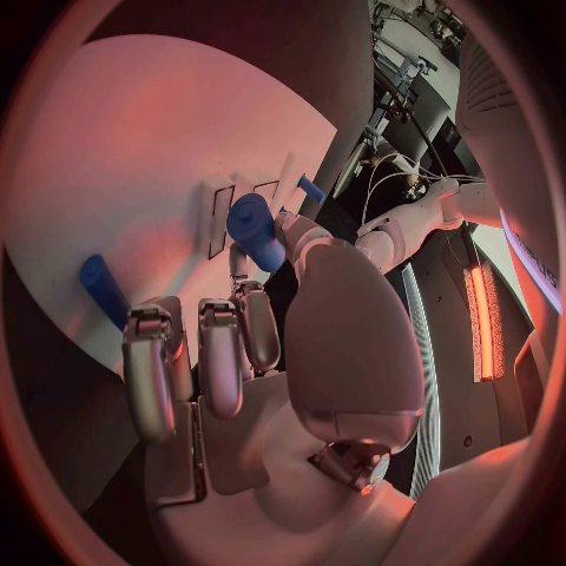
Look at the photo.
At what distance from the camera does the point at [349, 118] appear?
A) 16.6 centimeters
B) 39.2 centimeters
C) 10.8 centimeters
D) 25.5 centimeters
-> D
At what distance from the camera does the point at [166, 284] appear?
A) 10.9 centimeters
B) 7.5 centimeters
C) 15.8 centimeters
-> A
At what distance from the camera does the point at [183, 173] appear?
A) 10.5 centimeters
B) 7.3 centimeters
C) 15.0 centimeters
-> B
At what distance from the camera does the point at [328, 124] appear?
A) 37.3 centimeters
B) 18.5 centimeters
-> B
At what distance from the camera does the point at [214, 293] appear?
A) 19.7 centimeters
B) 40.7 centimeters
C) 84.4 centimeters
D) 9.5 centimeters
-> A
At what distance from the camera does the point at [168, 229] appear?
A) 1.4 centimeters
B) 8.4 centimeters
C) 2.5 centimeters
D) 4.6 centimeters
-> B
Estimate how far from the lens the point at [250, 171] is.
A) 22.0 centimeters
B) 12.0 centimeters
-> B
